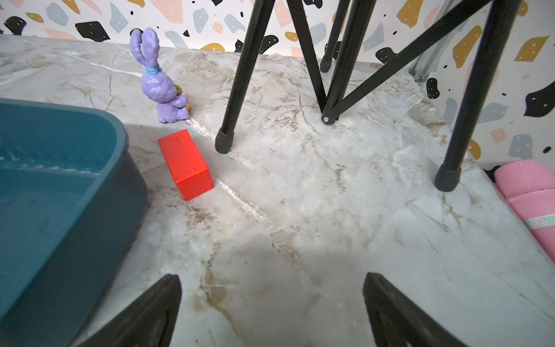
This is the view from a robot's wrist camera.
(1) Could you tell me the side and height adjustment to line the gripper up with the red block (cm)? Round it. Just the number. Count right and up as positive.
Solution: [-8, 2]
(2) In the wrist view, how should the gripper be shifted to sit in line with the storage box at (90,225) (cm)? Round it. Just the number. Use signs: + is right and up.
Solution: [-10, 2]
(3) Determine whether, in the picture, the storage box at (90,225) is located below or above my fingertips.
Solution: above
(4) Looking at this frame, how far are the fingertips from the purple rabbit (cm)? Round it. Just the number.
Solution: 21
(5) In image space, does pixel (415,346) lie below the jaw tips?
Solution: yes
